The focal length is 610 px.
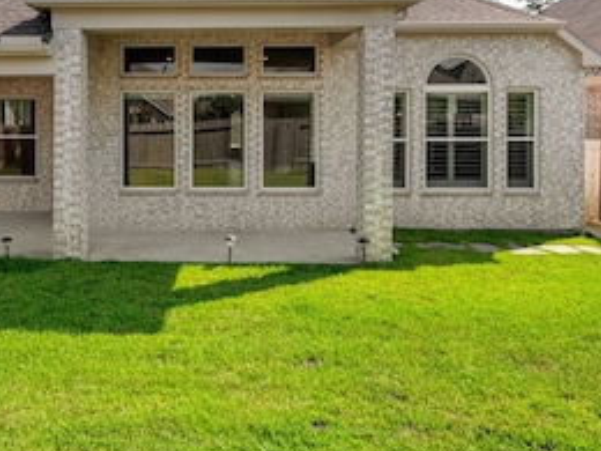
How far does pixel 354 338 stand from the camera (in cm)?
600

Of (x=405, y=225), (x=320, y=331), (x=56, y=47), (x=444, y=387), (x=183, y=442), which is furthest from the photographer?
(x=405, y=225)

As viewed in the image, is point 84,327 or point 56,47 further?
point 56,47

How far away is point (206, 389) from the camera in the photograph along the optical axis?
4.78 m

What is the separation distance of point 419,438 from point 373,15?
5965 mm

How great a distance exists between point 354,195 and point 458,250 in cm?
212

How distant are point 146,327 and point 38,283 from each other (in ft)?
7.12

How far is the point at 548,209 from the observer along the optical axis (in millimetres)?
12493

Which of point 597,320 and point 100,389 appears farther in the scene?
point 597,320

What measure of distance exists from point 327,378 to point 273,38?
7109 mm

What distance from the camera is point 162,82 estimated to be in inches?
412

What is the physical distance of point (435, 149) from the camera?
40.0 ft

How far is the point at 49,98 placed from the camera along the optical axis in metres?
12.2

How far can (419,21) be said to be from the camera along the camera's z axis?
1130 cm

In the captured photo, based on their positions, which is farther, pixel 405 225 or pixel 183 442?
pixel 405 225

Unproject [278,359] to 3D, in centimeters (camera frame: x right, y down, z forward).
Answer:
(-24, 109, 544)

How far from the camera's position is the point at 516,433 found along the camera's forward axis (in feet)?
14.6

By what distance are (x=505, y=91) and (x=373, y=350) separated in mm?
7899

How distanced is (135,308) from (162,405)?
7.38 feet

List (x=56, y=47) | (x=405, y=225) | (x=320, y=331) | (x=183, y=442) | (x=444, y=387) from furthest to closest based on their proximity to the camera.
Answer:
(x=405, y=225) → (x=56, y=47) → (x=320, y=331) → (x=444, y=387) → (x=183, y=442)

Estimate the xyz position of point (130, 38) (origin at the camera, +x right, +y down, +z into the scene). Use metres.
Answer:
(-3.04, -3.34, 10.18)

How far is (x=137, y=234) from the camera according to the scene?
10.5 meters

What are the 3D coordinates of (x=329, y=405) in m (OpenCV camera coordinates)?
(0.15, 1.23, 4.65)
